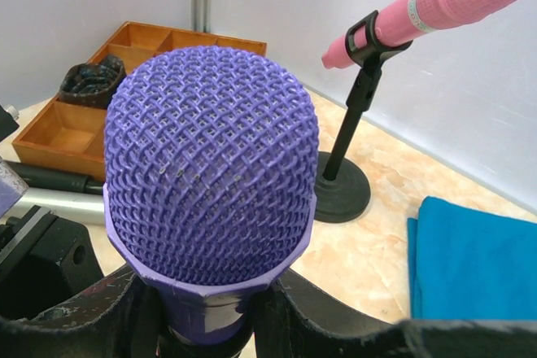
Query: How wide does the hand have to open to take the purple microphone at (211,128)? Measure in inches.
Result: 1.9 inches
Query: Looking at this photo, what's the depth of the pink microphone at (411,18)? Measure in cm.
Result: 26.1 centimeters
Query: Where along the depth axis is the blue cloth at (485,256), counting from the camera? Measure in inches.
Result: 14.2 inches
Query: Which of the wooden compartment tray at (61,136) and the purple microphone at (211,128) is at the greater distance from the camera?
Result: the wooden compartment tray
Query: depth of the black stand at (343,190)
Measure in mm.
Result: 416 millimeters
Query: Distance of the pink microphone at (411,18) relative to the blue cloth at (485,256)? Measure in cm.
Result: 25.8 centimeters
